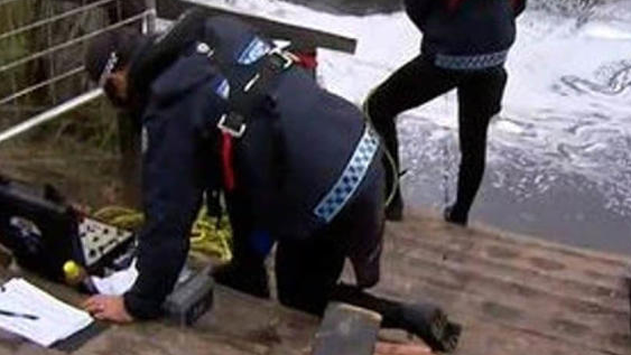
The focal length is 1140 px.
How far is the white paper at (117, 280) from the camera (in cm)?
314.1
